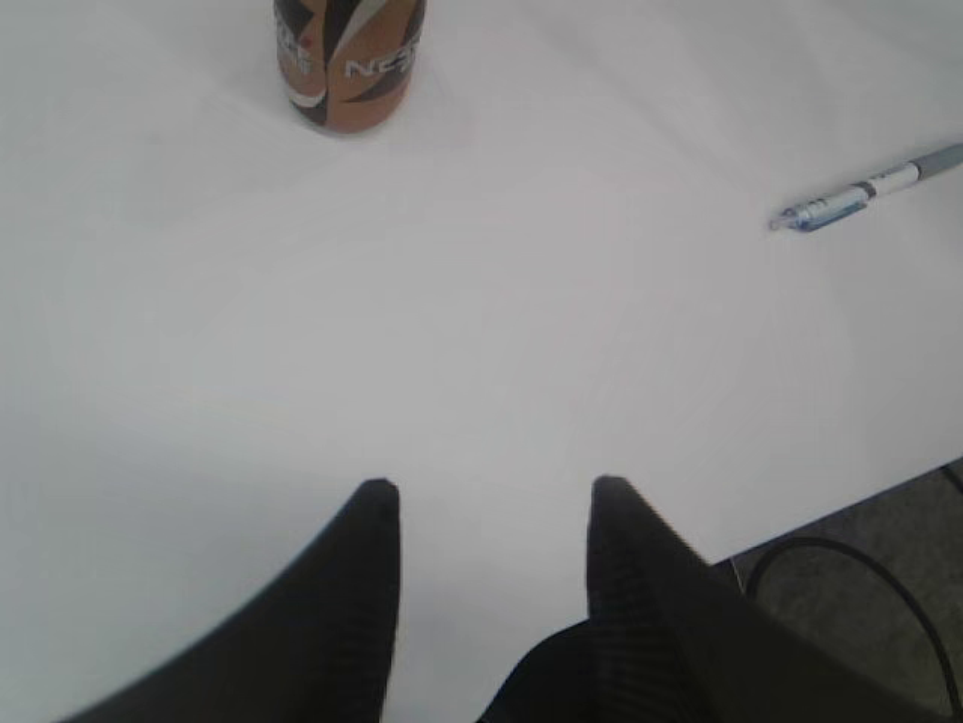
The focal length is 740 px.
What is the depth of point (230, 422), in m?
0.309
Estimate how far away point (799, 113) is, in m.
0.403
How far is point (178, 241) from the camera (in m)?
0.317
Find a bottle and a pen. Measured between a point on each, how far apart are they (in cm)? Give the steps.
Bottle: at (349, 62), depth ≈ 28.1 cm
Pen: at (865, 193), depth ≈ 39.2 cm
Gap in the image plane ≈ 25.3 cm
Depth gap = 39.2 - 28.1 = 11.1 cm
Total distance = sqrt(gap in the image plane^2 + depth gap^2) = sqrt(25.3^2 + 11.1^2) = 27.6 cm
